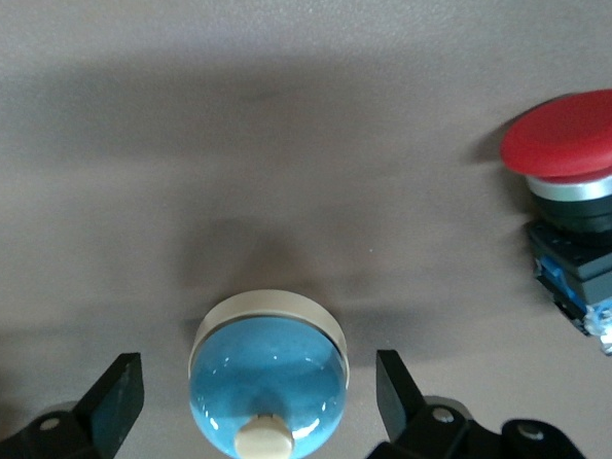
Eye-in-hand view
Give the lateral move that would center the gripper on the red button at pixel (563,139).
right 8.4 centimetres
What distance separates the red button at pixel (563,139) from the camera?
roughly 10.5 centimetres
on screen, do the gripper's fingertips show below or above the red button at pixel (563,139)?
below
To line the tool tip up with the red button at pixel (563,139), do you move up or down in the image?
up
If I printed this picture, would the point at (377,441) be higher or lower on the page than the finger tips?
lower
